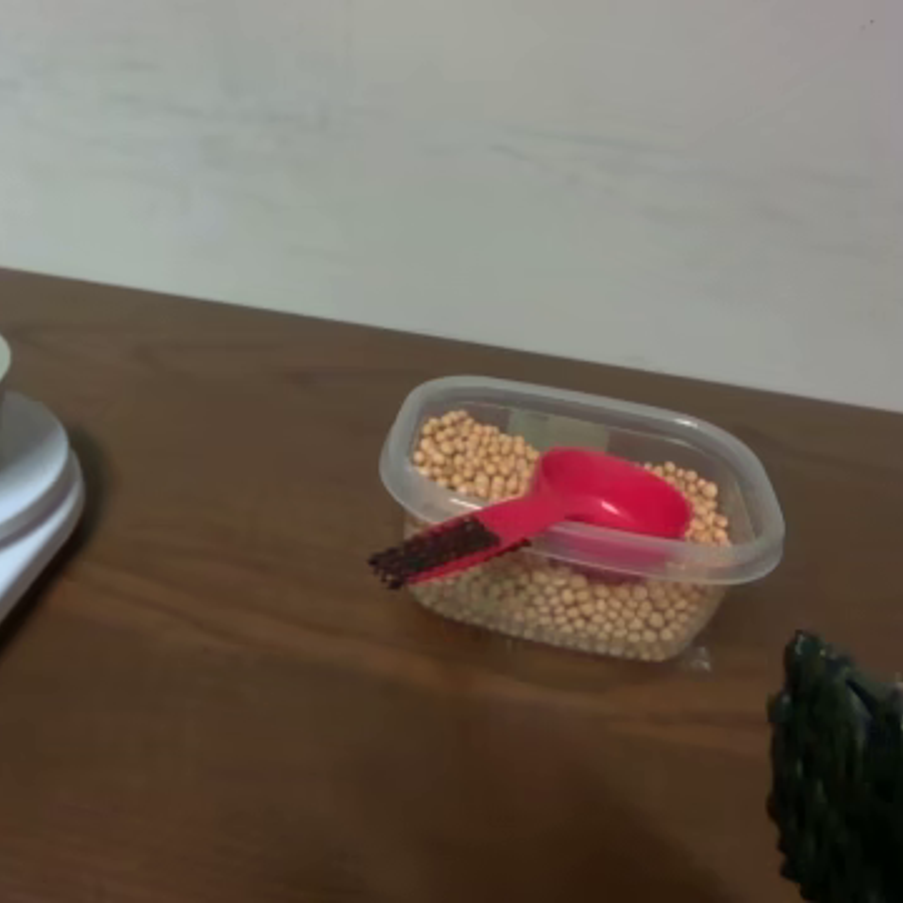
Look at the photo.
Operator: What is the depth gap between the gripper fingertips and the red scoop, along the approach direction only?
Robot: about 9.1 inches
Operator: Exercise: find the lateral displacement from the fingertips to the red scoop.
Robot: right: 3.9 inches
